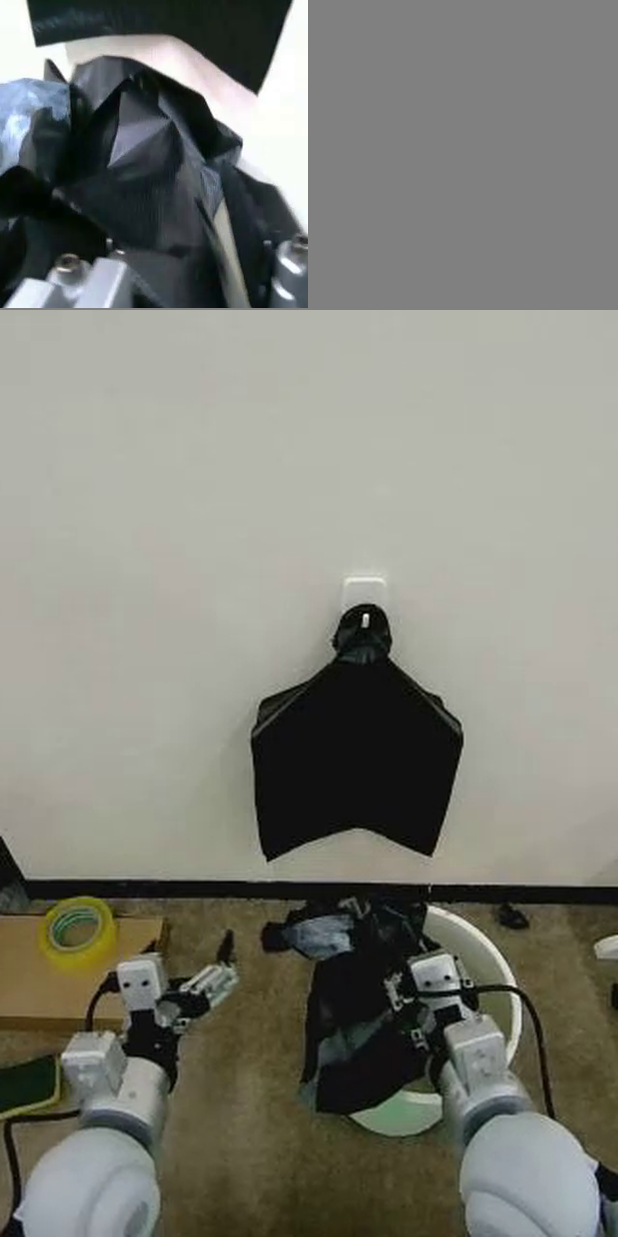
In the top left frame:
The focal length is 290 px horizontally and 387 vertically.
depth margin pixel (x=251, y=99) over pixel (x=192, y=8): 7.1 cm
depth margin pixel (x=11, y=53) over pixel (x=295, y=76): 11.7 cm
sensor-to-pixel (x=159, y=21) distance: 37.3 cm
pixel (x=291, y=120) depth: 42.1 cm
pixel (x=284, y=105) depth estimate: 41.1 cm
